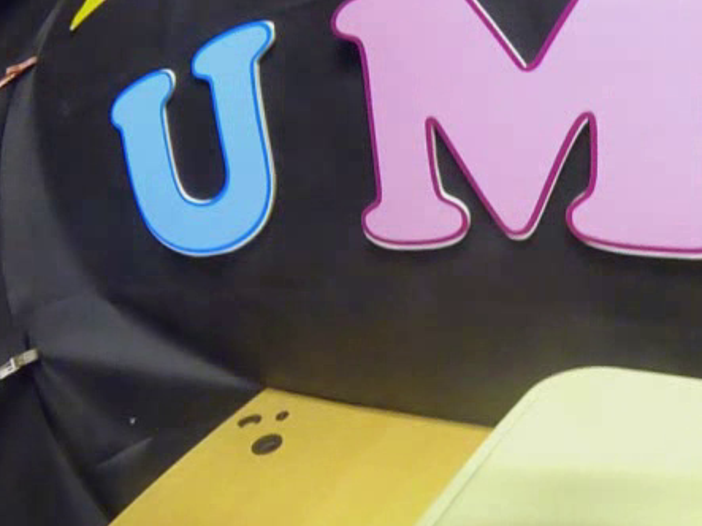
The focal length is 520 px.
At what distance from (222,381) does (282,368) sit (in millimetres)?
205

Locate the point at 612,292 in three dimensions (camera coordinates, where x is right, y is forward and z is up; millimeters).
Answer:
(222, 393, -25)

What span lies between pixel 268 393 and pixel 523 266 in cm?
64.3

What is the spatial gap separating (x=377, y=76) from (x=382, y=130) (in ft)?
0.189

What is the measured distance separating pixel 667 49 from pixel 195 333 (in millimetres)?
795

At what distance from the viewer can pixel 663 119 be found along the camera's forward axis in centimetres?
30.6

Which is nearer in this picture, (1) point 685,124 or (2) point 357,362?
(1) point 685,124

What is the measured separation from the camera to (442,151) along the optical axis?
0.426m

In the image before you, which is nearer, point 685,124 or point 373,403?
point 685,124

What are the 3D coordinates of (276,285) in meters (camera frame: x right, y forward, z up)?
(-0.097, 0.649, -0.027)

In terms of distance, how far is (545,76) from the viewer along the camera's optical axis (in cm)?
34.7

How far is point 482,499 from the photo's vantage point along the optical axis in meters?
0.188

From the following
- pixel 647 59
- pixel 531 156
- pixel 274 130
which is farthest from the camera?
pixel 274 130

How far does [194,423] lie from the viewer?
89.9cm

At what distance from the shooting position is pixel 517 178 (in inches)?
15.57

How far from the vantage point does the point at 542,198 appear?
1.279ft

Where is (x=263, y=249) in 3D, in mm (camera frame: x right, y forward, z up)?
(-109, 620, 23)

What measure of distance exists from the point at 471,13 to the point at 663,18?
14.5 centimetres

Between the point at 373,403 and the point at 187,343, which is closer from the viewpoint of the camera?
the point at 373,403

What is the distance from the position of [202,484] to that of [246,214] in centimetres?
44.2

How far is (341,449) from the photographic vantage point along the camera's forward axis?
2.267ft

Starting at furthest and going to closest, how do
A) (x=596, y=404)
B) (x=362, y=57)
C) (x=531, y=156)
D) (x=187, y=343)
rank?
(x=187, y=343) > (x=362, y=57) > (x=531, y=156) > (x=596, y=404)

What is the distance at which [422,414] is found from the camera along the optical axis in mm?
687
